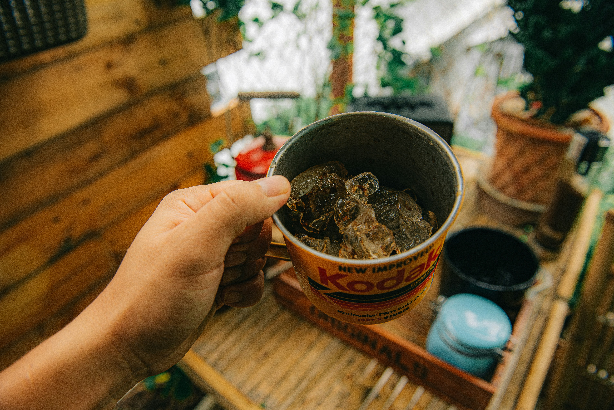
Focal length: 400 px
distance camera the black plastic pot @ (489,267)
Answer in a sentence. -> From where the picture was taken, the black plastic pot @ (489,267) is about 46.8 centimetres away.
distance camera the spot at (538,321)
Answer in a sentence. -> From the viewpoint of this photo, the spot at (538,321) is 46.9 centimetres away.
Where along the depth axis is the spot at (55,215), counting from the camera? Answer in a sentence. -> The scene depth at the spot at (55,215) is 45.5 centimetres.
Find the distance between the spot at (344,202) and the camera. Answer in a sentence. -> The z-distance from the camera to the spot at (344,202) is 24.4 centimetres.
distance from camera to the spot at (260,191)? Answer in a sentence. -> The camera sees the spot at (260,191) at a depth of 21.8 centimetres.
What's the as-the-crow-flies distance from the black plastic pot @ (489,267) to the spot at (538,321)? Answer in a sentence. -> As the crow flies, the black plastic pot @ (489,267) to the spot at (538,321) is 8.7 centimetres.
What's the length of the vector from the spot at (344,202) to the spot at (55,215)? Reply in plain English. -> Straight-line distance, the spot at (344,202) to the spot at (55,215): 37.4 centimetres.
